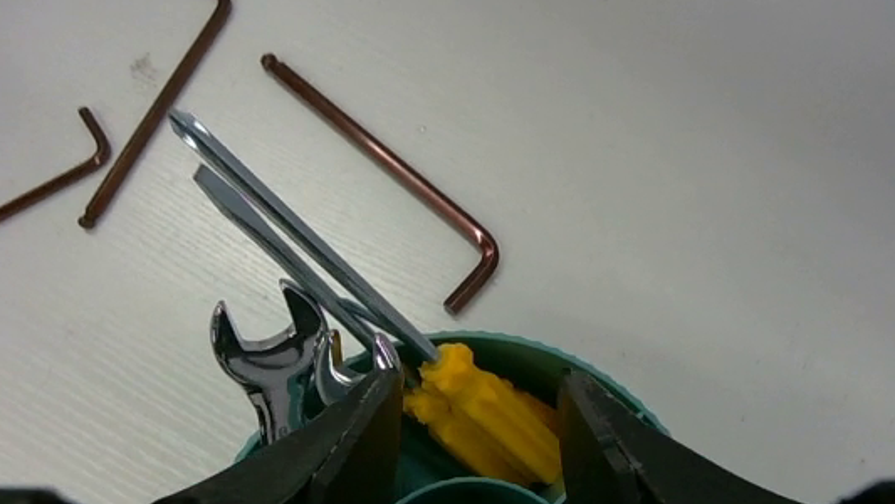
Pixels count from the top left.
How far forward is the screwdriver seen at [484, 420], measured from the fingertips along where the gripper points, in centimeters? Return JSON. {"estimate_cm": 1.8}
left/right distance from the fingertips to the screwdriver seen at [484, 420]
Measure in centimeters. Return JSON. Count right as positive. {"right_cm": 0.2}
